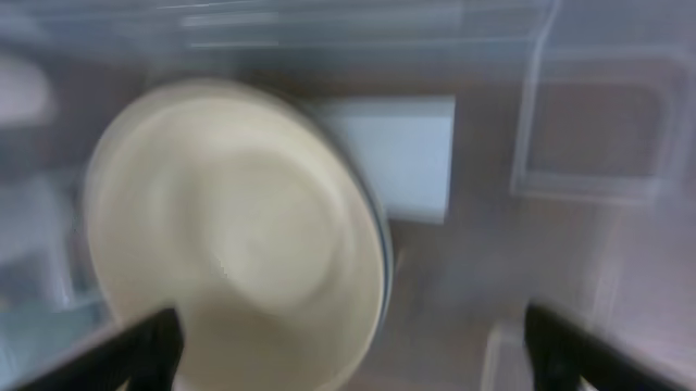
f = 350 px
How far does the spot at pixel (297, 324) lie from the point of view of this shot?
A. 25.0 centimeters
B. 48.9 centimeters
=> A
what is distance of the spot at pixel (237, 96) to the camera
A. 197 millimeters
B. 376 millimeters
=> A
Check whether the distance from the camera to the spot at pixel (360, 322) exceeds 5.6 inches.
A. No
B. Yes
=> B
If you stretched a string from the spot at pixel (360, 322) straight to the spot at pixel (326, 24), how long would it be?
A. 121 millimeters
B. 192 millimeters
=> B
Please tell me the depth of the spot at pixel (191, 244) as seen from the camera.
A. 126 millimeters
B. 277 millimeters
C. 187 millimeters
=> B
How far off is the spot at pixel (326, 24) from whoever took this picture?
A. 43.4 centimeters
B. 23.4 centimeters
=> B
